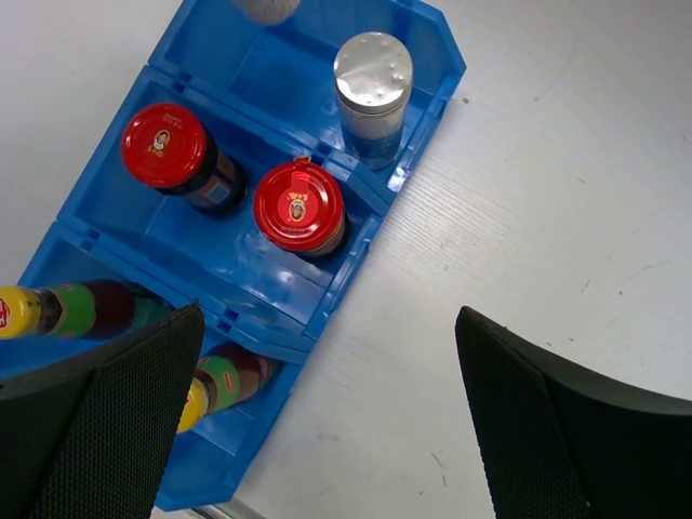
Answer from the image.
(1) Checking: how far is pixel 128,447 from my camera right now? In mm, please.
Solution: 98 millimeters
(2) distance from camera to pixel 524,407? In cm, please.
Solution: 9.3 centimeters
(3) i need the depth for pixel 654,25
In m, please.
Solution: 0.443 meters
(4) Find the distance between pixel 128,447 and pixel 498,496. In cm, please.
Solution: 9.2 centimeters
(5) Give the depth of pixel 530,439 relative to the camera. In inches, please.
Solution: 3.5 inches
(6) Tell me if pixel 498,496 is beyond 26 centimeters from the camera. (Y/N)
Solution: N
